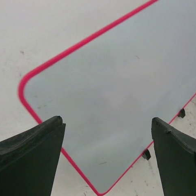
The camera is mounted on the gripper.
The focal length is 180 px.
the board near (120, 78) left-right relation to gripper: right
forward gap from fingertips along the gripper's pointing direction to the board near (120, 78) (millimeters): 123
